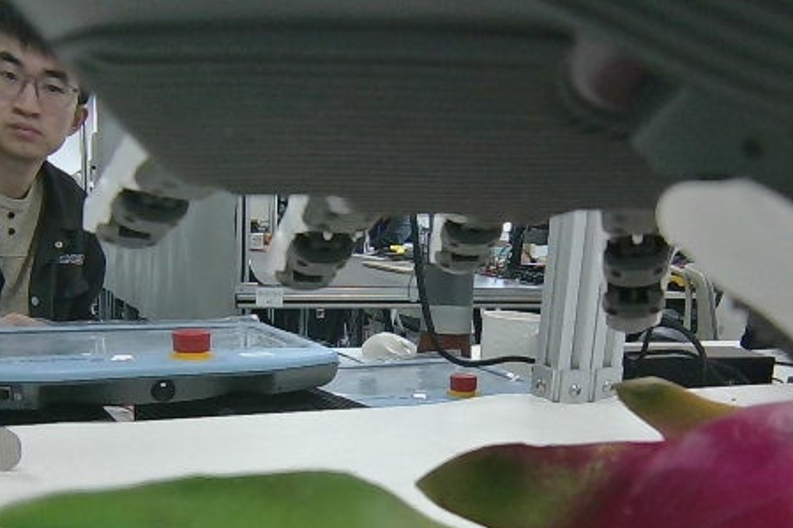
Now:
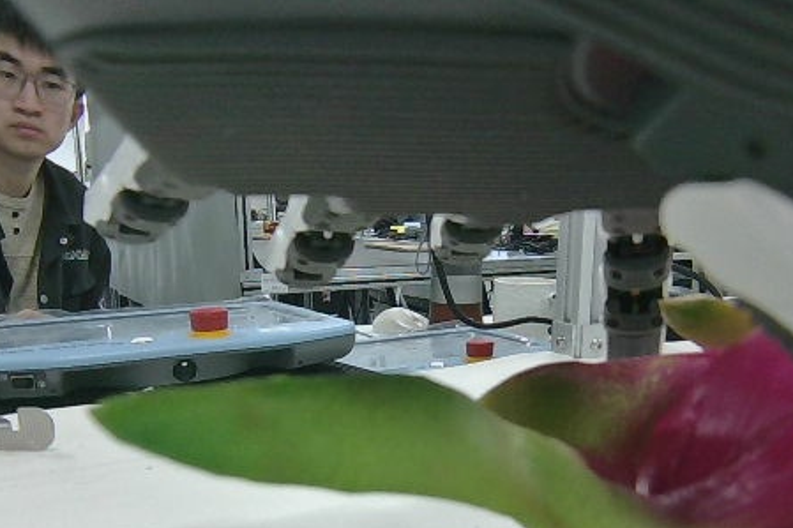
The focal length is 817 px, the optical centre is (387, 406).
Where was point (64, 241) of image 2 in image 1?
[59, 244]
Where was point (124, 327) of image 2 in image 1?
[107, 341]
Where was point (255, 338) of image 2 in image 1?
[236, 362]
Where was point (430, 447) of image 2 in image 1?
out of view
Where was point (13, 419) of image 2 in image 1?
out of view
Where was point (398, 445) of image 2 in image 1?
out of view
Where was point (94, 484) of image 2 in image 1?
hidden
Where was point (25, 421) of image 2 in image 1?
out of view
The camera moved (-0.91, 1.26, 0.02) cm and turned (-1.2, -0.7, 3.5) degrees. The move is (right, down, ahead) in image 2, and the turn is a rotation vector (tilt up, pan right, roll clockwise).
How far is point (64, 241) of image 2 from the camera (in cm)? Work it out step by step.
Match in image 1: (59, 244)
Lens distortion: small
Without the rotation = (59, 244) rotated by (1.2, 0.7, -3.5) degrees = (59, 247)
Shift in y = 247 − 241 = 6 px, too small to triangulate
Estimated depth ≈ 146.4 cm
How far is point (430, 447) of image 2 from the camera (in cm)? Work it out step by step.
Match in image 1: out of view, so can't triangulate
Estimated depth ≈ 11.8 cm
